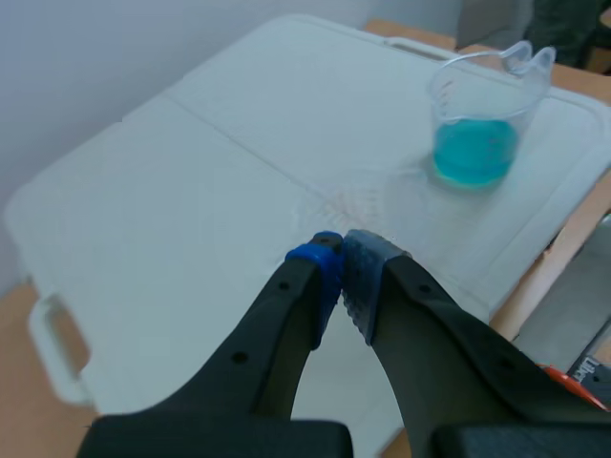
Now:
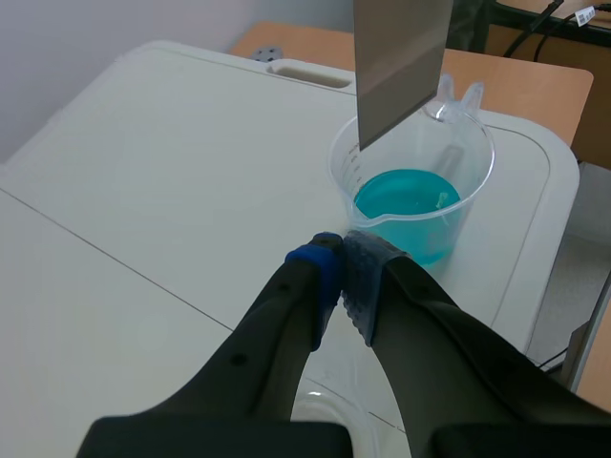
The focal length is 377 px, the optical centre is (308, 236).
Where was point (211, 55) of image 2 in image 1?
[339, 27]
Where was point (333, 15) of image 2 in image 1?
[442, 24]
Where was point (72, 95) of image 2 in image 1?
[219, 48]
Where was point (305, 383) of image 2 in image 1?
hidden
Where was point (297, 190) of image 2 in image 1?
[392, 125]
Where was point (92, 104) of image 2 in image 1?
[241, 50]
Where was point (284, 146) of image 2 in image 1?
[388, 96]
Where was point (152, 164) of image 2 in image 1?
[282, 96]
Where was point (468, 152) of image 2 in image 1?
[533, 99]
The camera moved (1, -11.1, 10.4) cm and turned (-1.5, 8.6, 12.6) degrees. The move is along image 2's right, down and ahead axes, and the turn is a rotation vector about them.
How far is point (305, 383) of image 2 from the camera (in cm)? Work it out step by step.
In image 1: hidden, so can't triangulate
Depth ≈ 25.3 cm
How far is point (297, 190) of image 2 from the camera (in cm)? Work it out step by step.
In image 1: (392, 125)
Lens distortion: small
Corrected for the turn = (392, 125) rotated by (1.5, -8.6, -12.6) degrees = (308, 107)
Parallax in y = 107 − 190 = -83 px
Pixels from centre = 107 − 236 = -129 px
Depth = (focal length × move down − pixels from centre × move ahead) / parallax = (377 × (-11.1) − (-129) × 10.4) / (-83) = (-4184.7 − (-1341.6)) / (-83) = -2843.1 / (-83) = 34.3 cm
